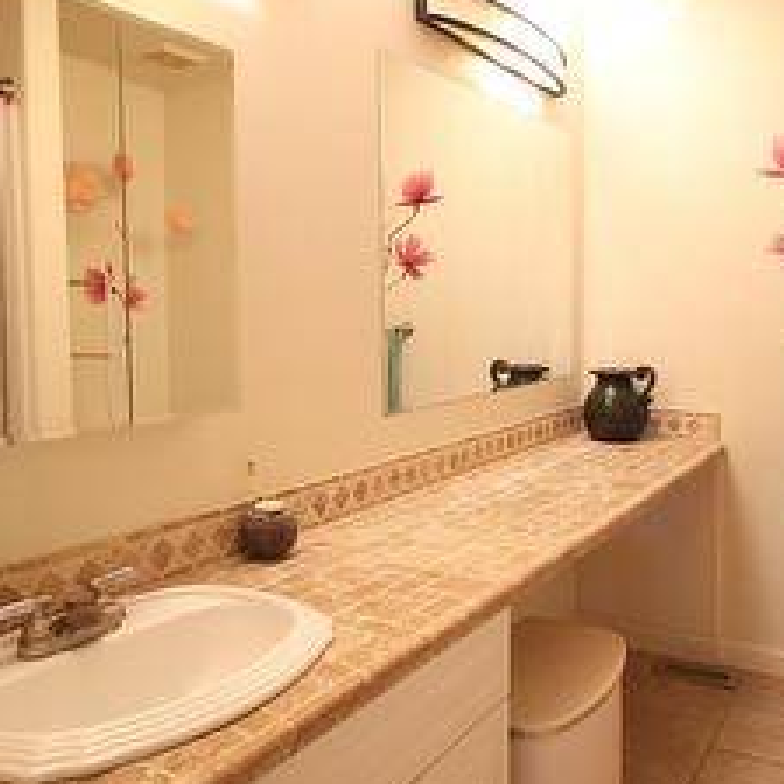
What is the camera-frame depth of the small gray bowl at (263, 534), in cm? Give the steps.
Opposite edges: (267, 498), (267, 563)
Physical size parallel to the image plane: about 11.9 cm
Apparent size = 563 - 498 = 65 px
Focal length: about 770 px
Distance from the camera = focal length * physical size / apparent size = 770 * 11.9 / 65 = 141.0 cm
